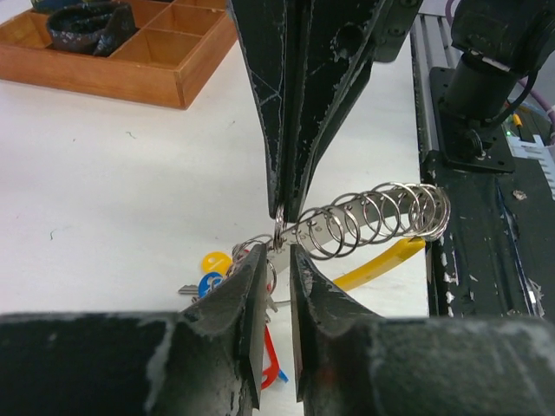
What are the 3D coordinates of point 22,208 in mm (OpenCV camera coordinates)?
(-230, 1, 296)

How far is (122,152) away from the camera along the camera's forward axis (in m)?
0.346

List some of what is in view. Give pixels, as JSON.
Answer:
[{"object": "yellow strip", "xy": [381, 260]}]

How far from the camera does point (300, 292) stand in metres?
0.093

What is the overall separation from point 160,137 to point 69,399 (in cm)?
36.5

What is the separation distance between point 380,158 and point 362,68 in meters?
0.220

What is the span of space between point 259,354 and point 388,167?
0.274 meters

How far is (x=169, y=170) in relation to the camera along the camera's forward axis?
0.332 meters

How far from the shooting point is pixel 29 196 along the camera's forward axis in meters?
0.305

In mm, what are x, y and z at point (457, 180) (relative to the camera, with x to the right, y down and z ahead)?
(172, -26, 332)

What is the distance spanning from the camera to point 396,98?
429 mm

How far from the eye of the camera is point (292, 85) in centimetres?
10.7

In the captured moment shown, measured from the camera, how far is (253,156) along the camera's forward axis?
348 millimetres

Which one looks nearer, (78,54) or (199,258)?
(199,258)

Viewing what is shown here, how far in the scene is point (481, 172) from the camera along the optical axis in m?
0.337

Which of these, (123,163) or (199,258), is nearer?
(199,258)

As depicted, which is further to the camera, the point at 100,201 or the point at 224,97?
the point at 224,97

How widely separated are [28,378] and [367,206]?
124 mm
